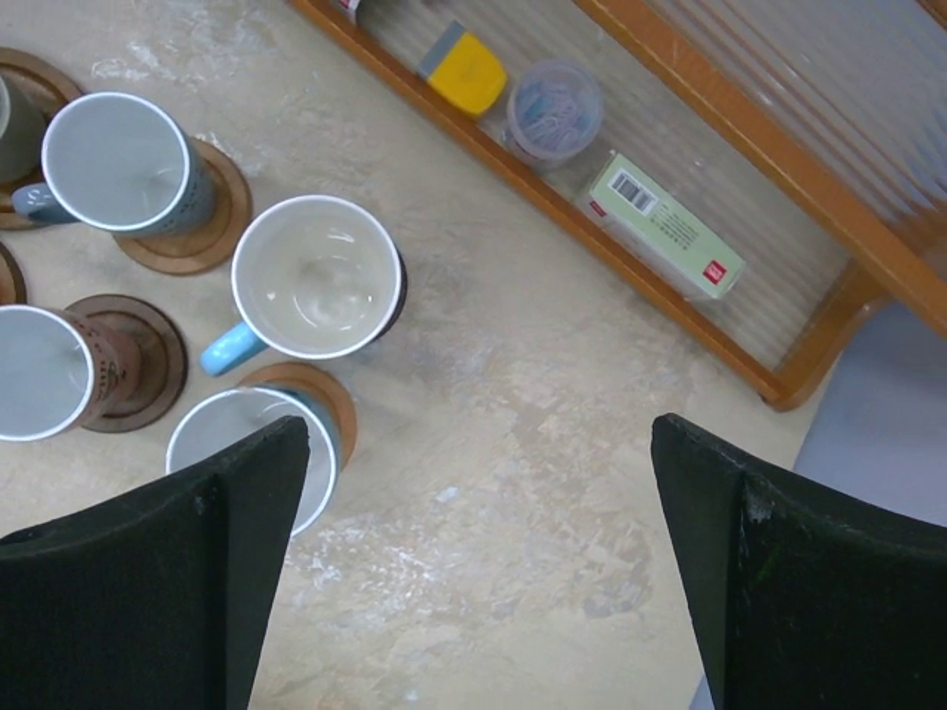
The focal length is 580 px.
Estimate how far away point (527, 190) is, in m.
0.390
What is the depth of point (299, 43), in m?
0.389
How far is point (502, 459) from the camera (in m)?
0.423
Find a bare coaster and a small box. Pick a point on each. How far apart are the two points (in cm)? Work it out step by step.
Bare coaster: pixel (182, 255), depth ≈ 37.6 cm
Small box: pixel (623, 200), depth ≈ 37.1 cm
Offset in the image plane ≈ 28.7 cm
Depth offset = 37.6 - 37.1 = 0.5 cm
Total distance = √(offset in the image plane² + depth offset²) = √(28.7² + 0.5²) = 28.7 cm
